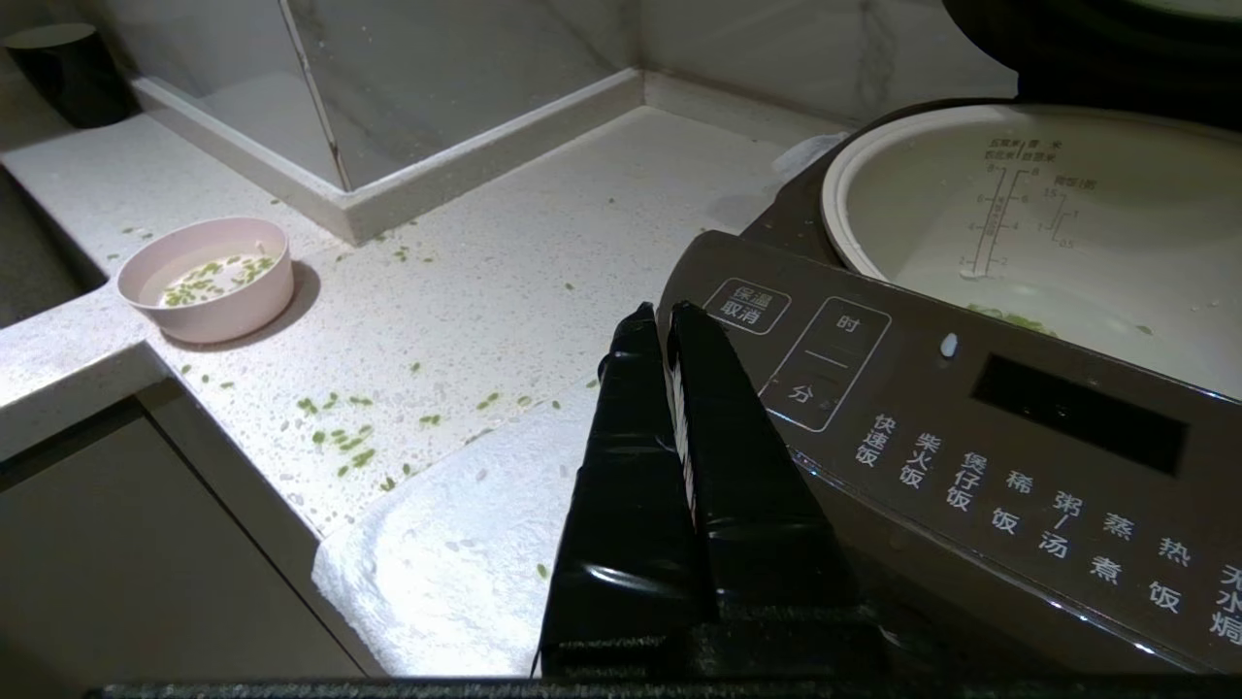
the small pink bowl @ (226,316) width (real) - 12 centimeters
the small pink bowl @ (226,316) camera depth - 46 centimeters
